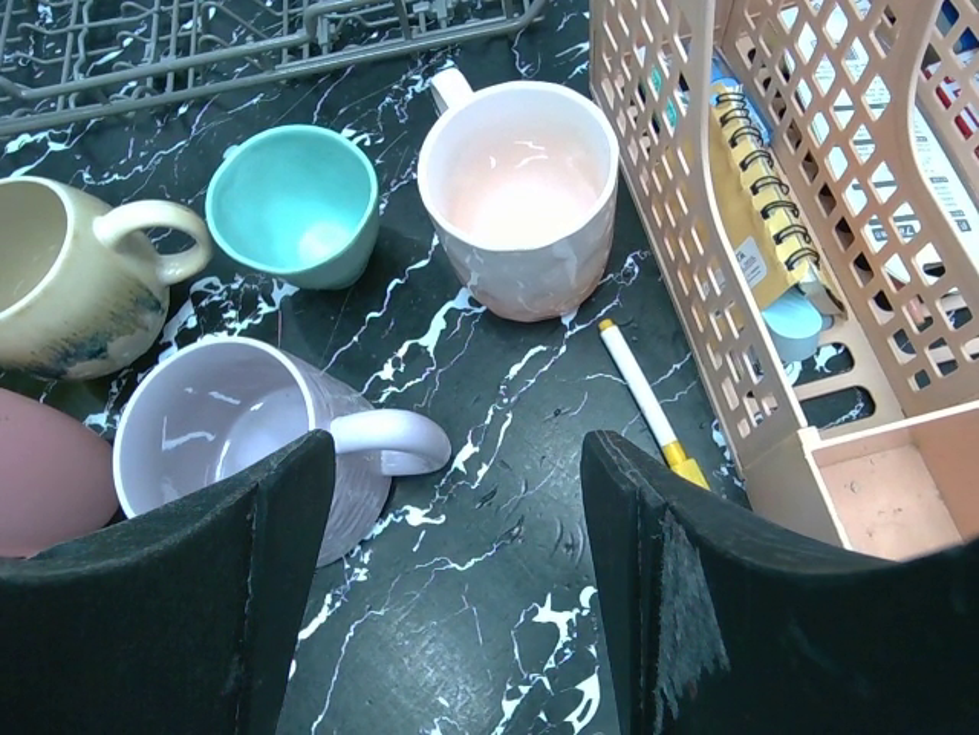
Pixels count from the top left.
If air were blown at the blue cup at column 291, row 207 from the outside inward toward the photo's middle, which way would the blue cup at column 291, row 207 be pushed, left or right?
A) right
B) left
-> A) right
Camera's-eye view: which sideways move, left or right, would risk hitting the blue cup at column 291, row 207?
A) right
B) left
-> B) left
